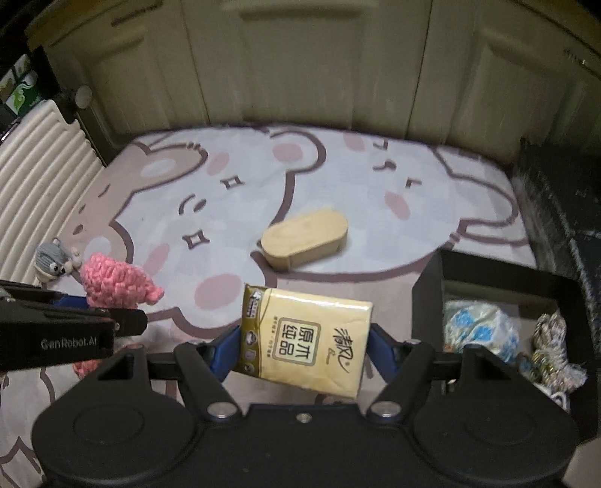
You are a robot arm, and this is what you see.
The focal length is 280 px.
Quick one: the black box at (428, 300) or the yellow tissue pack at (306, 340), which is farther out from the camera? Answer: black box
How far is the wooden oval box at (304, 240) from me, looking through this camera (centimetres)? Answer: 27.3
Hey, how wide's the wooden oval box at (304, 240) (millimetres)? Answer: 52
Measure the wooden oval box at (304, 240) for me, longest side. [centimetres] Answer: 9.3
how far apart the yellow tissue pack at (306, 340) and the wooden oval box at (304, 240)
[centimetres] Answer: 16.4
